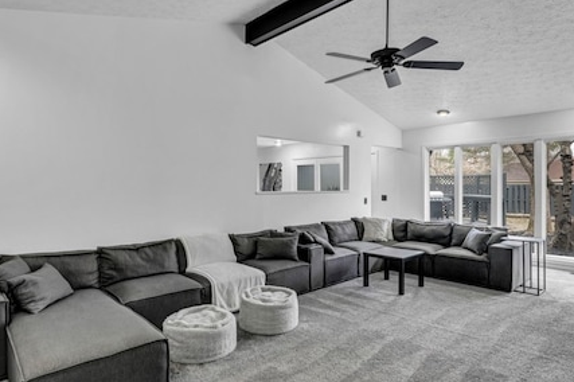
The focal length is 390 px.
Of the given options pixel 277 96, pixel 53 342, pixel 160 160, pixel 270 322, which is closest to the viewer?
pixel 53 342

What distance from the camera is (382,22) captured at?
14.7 ft

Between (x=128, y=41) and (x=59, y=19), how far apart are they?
2.17 ft

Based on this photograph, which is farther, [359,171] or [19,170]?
[359,171]

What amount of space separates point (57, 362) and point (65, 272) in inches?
61.9

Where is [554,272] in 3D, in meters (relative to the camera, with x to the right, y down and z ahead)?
(4.14, 1.25, 6.04)

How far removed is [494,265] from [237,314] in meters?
3.36

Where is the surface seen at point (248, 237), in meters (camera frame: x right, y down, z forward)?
(-0.50, 0.60, 5.17)

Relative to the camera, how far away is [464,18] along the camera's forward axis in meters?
4.11

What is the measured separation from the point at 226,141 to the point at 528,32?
373 cm

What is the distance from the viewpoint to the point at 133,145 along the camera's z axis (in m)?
4.35

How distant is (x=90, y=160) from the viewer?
13.3 feet

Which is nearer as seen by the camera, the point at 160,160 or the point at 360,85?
the point at 160,160

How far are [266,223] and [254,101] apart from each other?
1750 mm

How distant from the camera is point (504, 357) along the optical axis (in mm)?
3197

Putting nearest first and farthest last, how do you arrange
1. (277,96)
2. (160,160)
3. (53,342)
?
(53,342)
(160,160)
(277,96)

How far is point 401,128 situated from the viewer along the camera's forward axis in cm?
809

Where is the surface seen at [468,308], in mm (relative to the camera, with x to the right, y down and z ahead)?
(2019, 1298, 4381)

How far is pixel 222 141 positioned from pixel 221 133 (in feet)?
0.35

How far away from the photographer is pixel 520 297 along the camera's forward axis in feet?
15.6

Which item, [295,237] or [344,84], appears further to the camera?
[344,84]

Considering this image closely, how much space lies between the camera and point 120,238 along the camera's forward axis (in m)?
4.30

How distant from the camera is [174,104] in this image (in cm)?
466
